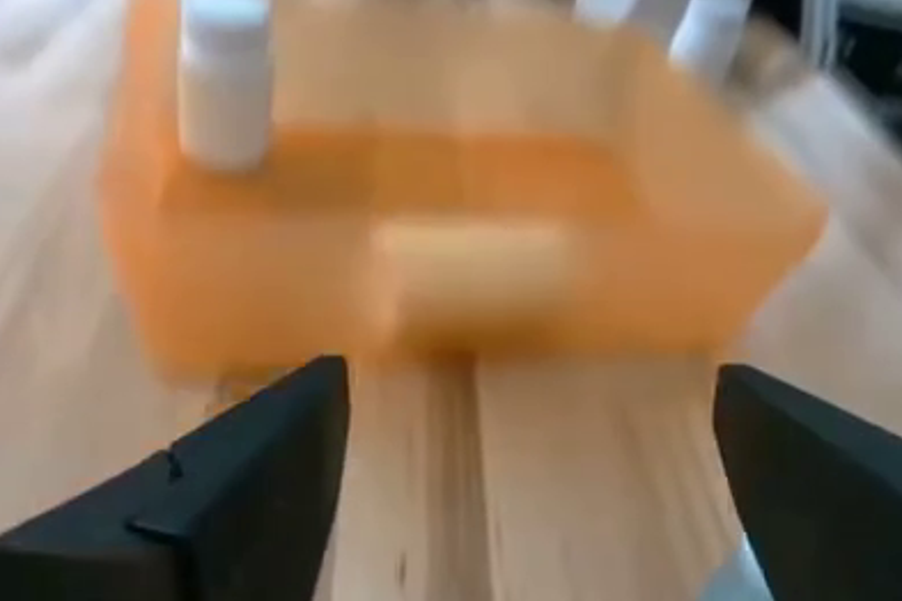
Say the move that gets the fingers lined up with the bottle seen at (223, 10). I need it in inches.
4.4 to the left, 2.1 up
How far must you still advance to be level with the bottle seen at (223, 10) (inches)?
8.6
